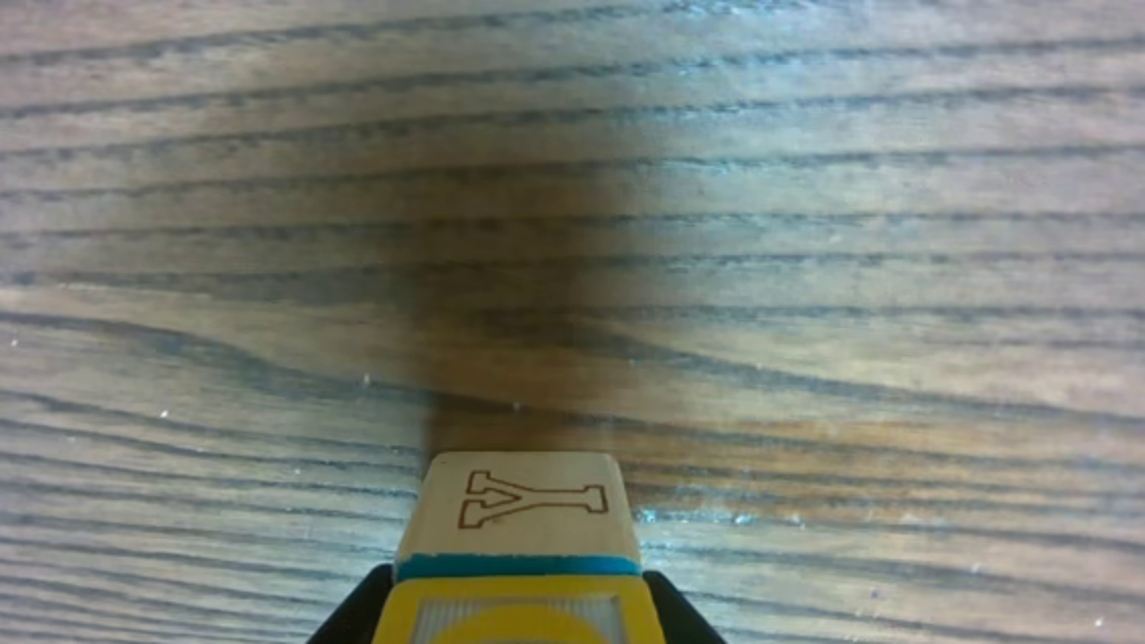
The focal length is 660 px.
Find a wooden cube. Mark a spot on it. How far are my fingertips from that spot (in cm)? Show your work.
Where the fingertips would meet: at (538, 603), depth ≈ 9.5 cm
Wooden cube: at (519, 513), depth ≈ 8.8 cm
Ahead = object depth - fingertip depth = 8.8 - 9.5 = -0.7 cm
Right of the fingertips ≈ -0.2 cm
Down from the fingertips ≈ -1.5 cm
Distance = √(ahead² + right² + down²) = √((-0.7)² + (-0.2)² + (-1.5)²) = 1.7 cm
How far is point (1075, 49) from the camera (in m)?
0.089
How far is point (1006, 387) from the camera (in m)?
0.102
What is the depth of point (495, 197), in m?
0.097
